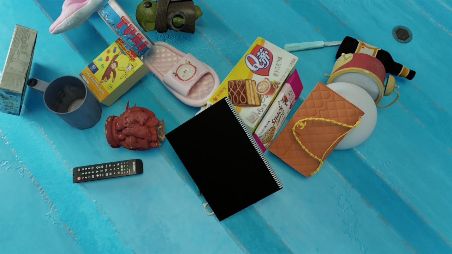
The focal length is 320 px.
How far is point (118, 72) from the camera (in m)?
0.709
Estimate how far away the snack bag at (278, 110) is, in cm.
72.1
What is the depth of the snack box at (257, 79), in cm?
71.3
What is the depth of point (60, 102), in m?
0.643
